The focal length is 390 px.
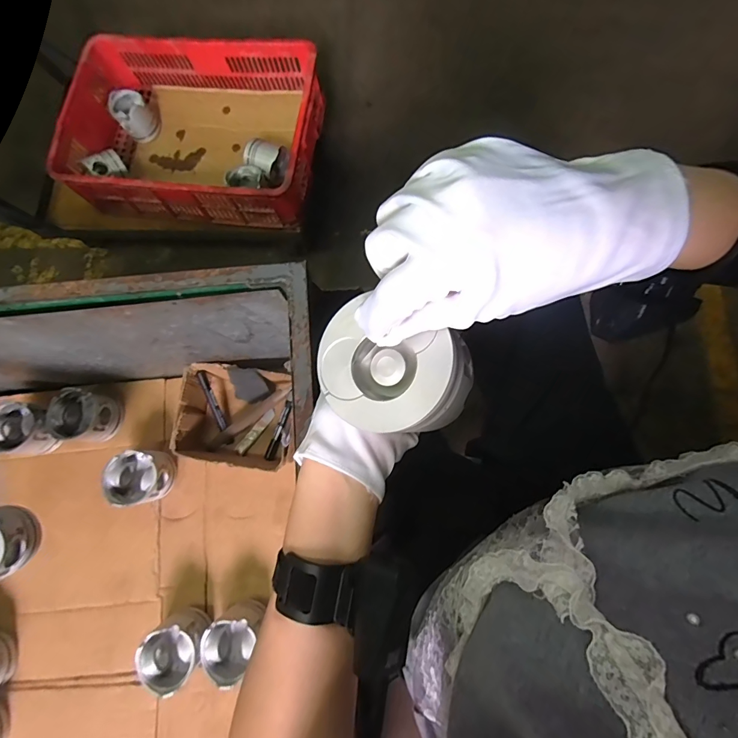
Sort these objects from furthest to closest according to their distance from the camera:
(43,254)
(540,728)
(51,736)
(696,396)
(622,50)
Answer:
(622,50)
(43,254)
(696,396)
(51,736)
(540,728)

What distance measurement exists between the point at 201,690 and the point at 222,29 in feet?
6.23

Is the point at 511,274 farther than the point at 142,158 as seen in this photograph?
No

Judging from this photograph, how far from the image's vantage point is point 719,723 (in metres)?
0.12

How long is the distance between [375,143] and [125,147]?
2.551 ft

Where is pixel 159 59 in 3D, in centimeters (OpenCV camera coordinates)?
(-53.4, -79.1, 100.6)

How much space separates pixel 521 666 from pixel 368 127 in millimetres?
1550

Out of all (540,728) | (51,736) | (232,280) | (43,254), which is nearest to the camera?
(540,728)

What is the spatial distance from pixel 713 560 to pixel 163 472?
75.0cm

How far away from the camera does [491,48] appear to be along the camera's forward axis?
1285mm

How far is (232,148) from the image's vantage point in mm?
1057

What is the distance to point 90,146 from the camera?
3.241 ft

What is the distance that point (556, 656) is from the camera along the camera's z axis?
0.561 feet

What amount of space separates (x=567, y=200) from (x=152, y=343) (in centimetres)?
56.8

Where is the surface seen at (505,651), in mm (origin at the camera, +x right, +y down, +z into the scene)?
(64, 133, 185)

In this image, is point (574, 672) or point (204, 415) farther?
point (204, 415)

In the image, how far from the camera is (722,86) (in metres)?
1.33

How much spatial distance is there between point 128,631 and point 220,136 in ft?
3.76

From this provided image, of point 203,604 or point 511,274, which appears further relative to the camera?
point 203,604

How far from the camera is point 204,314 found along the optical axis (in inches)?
19.13

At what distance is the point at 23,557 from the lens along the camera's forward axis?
0.51 m

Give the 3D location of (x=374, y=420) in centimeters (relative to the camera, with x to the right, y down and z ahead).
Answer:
(0.3, 3.2, 24.6)

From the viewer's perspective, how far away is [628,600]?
0.17 metres
